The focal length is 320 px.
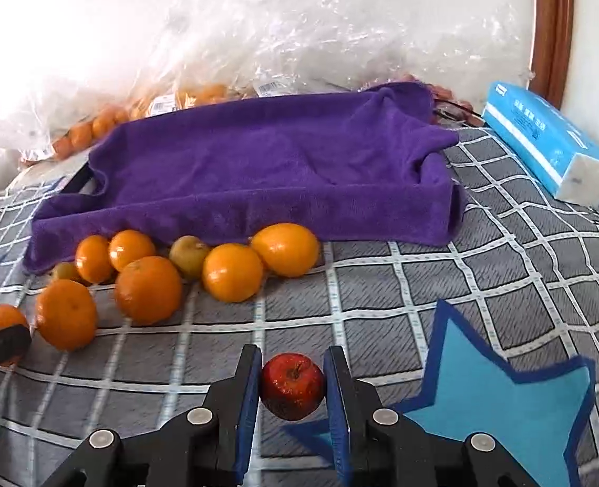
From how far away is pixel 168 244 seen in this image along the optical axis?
0.210m

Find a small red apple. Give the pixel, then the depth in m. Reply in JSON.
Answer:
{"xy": [292, 386], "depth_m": 0.098}

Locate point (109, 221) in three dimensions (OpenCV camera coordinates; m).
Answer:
(-0.135, -0.019, 0.201)

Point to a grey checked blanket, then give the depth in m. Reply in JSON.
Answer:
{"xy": [523, 283], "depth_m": 0.160}

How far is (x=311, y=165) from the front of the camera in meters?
0.271

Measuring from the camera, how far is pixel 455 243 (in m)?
0.202

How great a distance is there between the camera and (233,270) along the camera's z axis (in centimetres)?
16.9

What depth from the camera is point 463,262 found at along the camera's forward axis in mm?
187

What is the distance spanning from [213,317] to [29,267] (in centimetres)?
18.9

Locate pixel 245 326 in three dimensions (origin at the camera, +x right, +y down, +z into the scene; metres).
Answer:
(-0.029, 0.044, 0.167)

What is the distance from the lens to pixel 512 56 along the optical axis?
333 mm

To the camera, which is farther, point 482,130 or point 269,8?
point 269,8

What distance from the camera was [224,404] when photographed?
0.259 ft

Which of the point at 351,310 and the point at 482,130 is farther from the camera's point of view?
the point at 482,130

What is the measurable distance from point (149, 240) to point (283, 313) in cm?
10.5

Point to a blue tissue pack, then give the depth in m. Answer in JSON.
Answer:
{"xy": [544, 146], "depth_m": 0.229}

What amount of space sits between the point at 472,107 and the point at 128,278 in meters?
0.450

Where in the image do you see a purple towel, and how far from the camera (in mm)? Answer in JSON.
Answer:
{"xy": [266, 178], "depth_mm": 268}

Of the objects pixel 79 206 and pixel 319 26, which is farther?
pixel 319 26

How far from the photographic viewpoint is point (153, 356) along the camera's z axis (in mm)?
154

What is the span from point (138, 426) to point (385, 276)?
0.156 m

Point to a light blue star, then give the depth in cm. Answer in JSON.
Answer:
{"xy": [497, 399], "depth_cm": 11.9}
